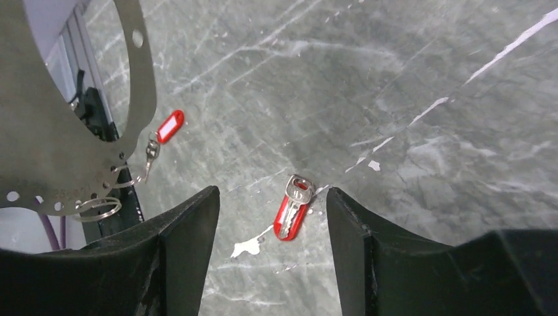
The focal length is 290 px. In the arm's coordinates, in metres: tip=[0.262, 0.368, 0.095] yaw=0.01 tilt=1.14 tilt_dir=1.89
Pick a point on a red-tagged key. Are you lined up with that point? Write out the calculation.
Red-tagged key: pixel (299, 190)
Going straight down, the gripper lands at: (333, 197)
Error right in the picture ≈ -0.027 m
Error up in the picture ≈ 0.005 m
Picture right, in the arm's axes = (cos(yaw), sin(yaw)) = (cos(0.01), sin(0.01)) = (1.000, 0.010)
Picture up, in the arm's axes = (-sin(yaw), cos(yaw)) = (-0.010, 1.000)
Move = error right × picture right + error up × picture up = -0.027 × (1.000, 0.010) + 0.005 × (-0.010, 1.000) = (-0.027, 0.005) m
Target = tip + move = (0.262, 0.368) + (-0.027, 0.005) = (0.235, 0.373) m
Distance to move = √((-0.027)² + 0.005²) = 0.027 m
Lined up (within 0.02 m)? 0.027 ≥ 0.02, so no
